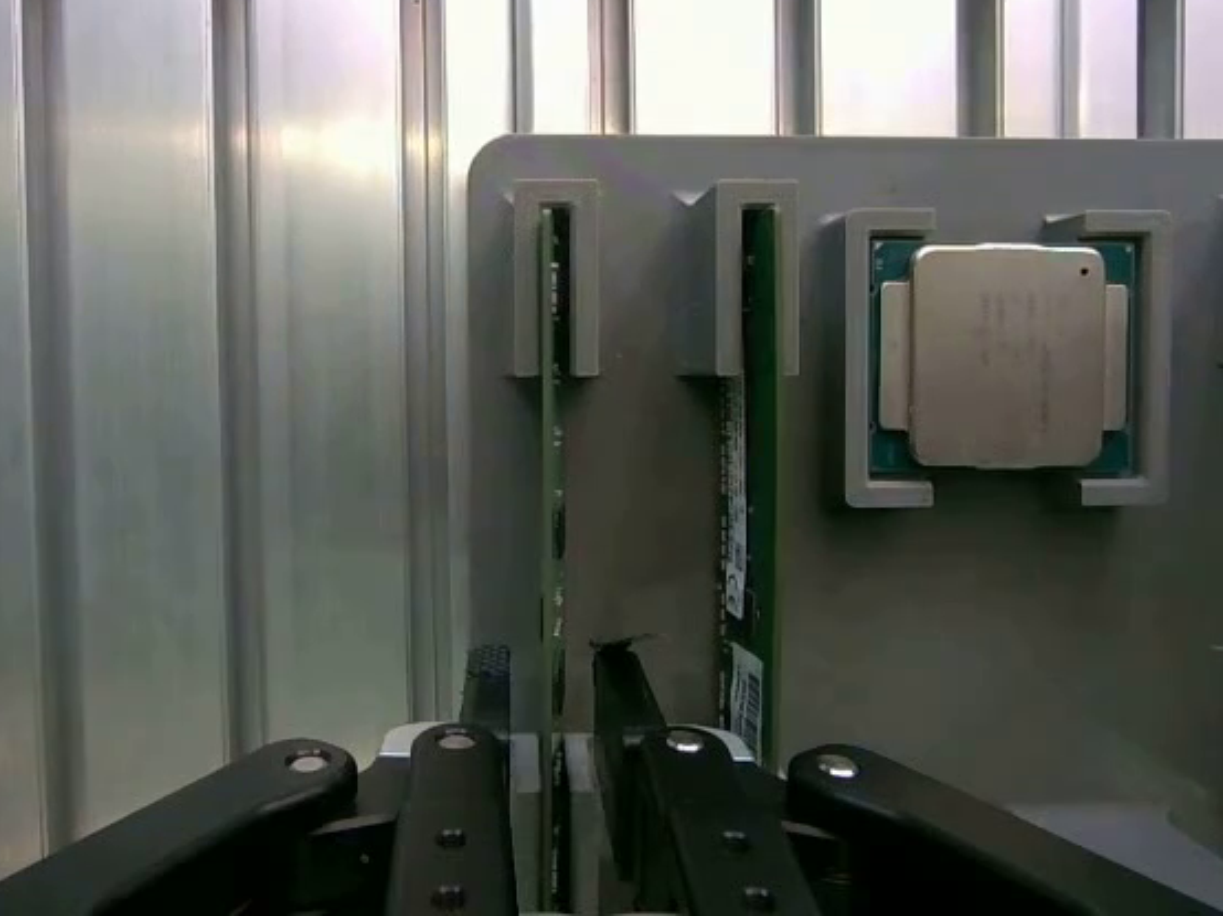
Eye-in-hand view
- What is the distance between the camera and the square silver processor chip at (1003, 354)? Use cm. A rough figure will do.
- About 17 cm
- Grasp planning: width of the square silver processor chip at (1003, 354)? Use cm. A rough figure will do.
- About 4 cm
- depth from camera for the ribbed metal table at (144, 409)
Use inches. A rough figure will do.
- About 7 in
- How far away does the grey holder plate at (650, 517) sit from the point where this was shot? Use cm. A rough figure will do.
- About 18 cm
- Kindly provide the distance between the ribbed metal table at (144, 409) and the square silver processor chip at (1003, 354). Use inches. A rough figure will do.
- About 7 in
